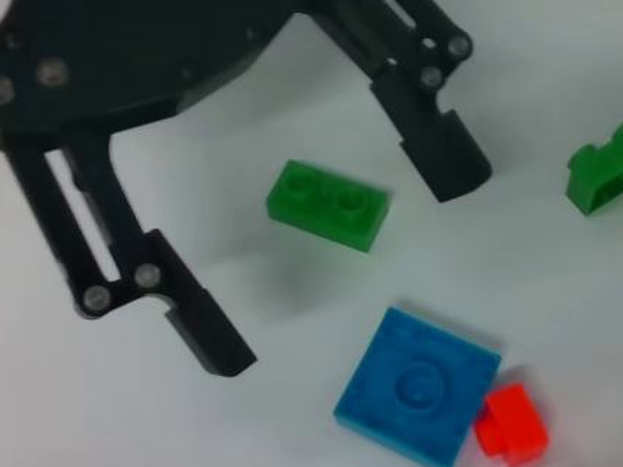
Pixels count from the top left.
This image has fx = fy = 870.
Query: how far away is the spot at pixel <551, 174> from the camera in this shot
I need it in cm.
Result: 24.9
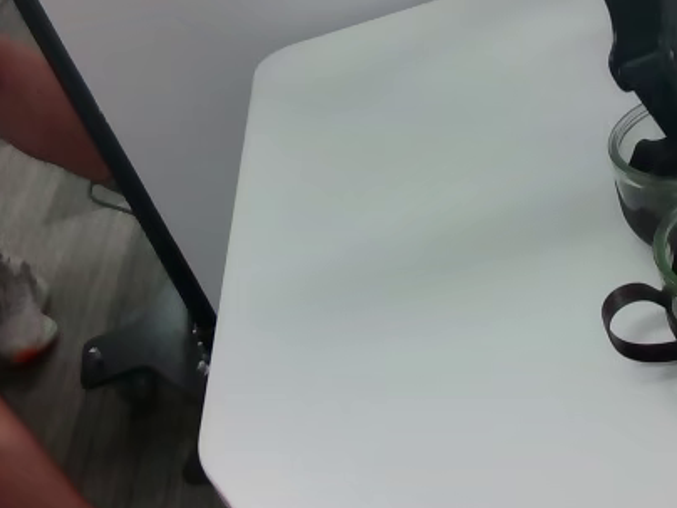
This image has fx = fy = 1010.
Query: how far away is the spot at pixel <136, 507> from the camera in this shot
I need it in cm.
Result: 146.6
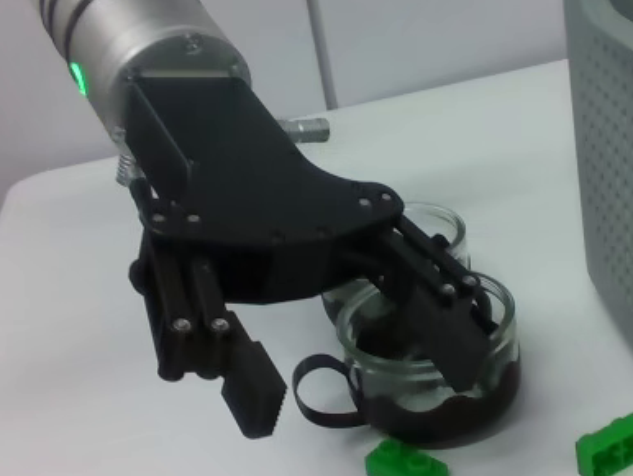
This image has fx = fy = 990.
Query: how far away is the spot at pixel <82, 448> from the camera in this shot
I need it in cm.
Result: 46.0
